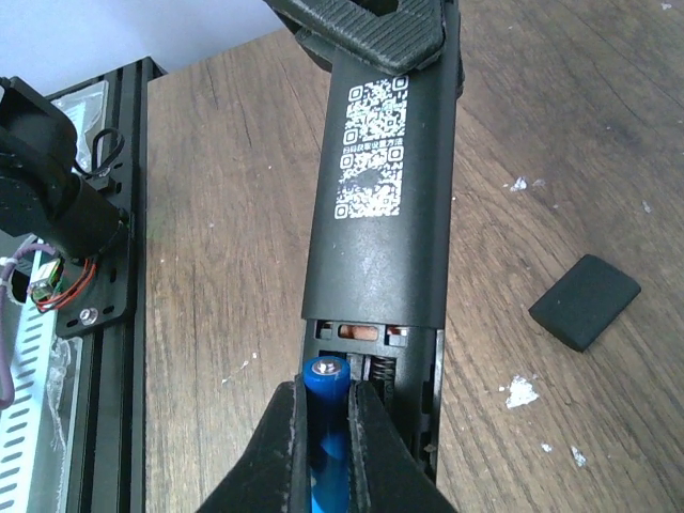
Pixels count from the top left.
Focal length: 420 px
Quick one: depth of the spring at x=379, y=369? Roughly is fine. 4 inches
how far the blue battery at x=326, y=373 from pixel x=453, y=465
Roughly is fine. 8 inches
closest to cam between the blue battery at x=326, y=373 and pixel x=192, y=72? the blue battery at x=326, y=373
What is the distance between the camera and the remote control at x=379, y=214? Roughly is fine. 4 inches
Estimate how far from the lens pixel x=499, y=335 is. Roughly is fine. 11 inches
